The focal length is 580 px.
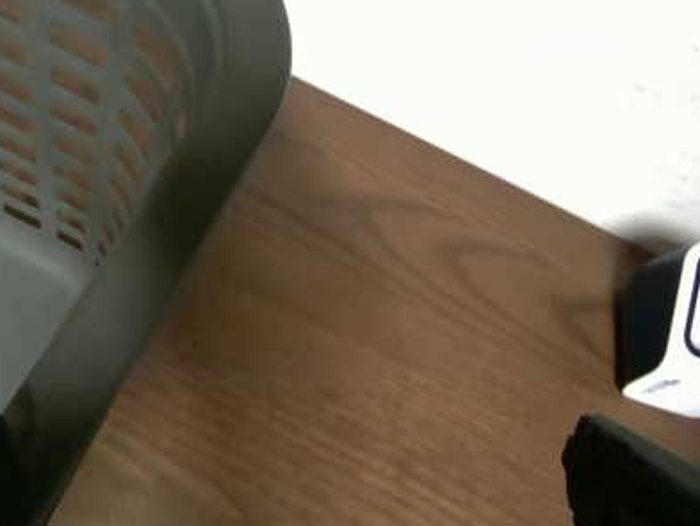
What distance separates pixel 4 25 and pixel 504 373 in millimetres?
412

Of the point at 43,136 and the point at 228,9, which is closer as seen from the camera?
the point at 228,9

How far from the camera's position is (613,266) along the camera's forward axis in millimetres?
563

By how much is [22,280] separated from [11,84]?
0.170 meters

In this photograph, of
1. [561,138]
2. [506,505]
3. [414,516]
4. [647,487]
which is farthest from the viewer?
[561,138]

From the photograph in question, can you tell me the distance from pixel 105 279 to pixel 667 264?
1.609 ft

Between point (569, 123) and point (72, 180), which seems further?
point (569, 123)

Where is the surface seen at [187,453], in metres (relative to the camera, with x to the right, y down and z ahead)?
(-0.105, 0.123, 0.366)

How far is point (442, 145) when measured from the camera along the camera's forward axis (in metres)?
0.546

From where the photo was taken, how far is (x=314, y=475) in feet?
1.283

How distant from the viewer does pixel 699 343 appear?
46.9cm

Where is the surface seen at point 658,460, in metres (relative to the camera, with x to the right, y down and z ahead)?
(0.040, 0.026, 0.081)

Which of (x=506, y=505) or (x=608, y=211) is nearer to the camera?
(x=506, y=505)

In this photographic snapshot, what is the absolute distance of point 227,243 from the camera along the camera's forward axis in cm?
43.1

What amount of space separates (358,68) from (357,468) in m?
0.320

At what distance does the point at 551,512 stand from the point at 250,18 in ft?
1.373

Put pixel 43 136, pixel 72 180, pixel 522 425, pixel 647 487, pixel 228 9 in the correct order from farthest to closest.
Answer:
1. pixel 522 425
2. pixel 72 180
3. pixel 43 136
4. pixel 228 9
5. pixel 647 487

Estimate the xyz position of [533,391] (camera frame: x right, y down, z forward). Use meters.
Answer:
(0.143, 0.101, 0.479)

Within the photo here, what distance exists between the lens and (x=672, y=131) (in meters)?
0.468

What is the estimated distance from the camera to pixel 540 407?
0.476m

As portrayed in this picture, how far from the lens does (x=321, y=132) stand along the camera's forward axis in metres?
0.504

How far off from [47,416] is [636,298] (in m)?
0.520

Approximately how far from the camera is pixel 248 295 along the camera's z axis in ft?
1.384
